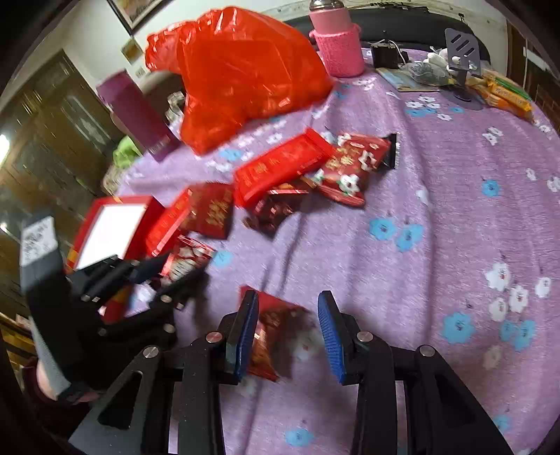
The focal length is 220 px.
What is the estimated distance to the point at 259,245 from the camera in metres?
0.190

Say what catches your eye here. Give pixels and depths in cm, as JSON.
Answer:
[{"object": "flowered purple cloth", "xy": [455, 217], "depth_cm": 13.9}, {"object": "red snack packet", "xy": [276, 336], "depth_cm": 14.2}]

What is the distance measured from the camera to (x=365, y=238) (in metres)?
0.161

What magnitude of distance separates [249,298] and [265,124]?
26.6 centimetres

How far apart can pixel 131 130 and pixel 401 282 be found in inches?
18.31

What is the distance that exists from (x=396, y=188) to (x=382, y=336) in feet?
0.400

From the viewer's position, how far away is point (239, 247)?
196 mm

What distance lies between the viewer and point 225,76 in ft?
0.742

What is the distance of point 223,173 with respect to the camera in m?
0.254

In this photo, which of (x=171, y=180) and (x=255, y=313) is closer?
(x=255, y=313)

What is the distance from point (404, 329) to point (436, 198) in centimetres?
11.5

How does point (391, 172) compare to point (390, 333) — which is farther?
point (391, 172)

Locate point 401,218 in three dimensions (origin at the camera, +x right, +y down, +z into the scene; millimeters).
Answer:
(91, -17, 151)

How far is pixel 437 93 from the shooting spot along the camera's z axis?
215mm

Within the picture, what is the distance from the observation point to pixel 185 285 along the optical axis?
0.172 m

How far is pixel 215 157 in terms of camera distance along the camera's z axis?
0.288m

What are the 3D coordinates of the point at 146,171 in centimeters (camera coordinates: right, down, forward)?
(-28.0, -13.9, 35.3)

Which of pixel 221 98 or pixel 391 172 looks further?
pixel 221 98
